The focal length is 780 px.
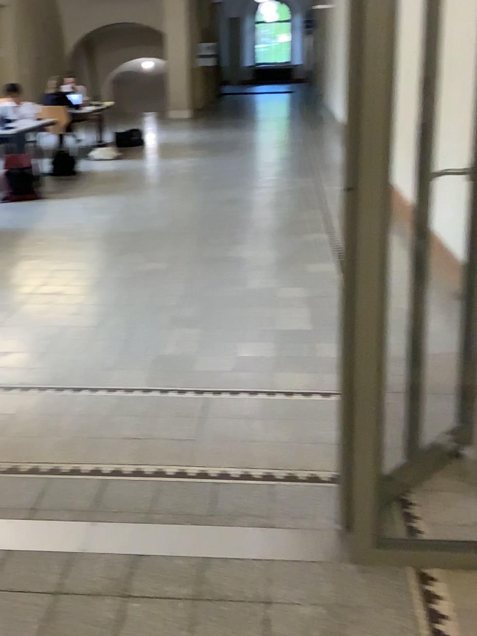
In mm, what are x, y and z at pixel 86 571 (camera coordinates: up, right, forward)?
(-745, -450, 2345)

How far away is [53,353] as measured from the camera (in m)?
3.98

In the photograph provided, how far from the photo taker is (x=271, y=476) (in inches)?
111

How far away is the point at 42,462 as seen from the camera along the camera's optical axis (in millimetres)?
2936

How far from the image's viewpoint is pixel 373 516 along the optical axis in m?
2.43

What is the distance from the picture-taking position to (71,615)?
7.10 ft

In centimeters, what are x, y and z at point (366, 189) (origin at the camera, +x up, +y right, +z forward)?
(34, 34, 206)

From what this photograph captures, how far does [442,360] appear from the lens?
2.72 m

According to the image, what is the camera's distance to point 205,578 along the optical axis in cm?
232

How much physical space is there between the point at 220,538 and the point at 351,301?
34.5 inches

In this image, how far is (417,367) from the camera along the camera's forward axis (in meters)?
2.38

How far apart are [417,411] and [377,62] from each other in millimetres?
1097

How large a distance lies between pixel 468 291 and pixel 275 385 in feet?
5.04

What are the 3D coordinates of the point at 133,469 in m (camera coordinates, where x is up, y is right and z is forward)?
(-0.55, -0.39, 2.89)

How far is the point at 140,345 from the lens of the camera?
4.07m
